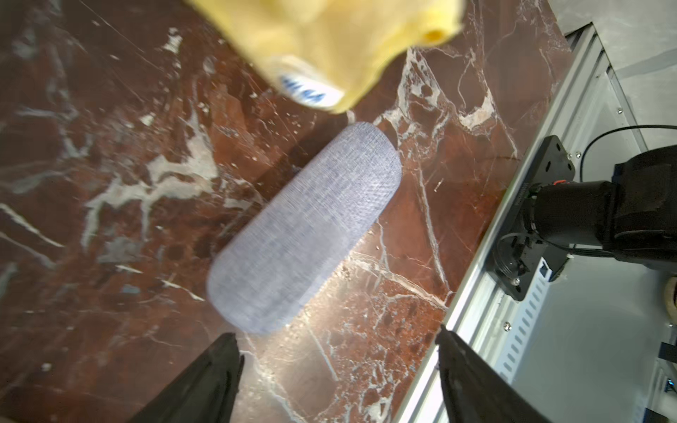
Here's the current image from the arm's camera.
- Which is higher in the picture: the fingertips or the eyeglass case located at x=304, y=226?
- the eyeglass case located at x=304, y=226
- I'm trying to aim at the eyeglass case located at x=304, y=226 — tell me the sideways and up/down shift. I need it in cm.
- left by 2.2 centimeters, then up by 1.0 centimeters
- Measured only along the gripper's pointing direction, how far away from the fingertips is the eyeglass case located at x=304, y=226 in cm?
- 7.0 centimeters
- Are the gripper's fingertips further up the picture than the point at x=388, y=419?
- yes
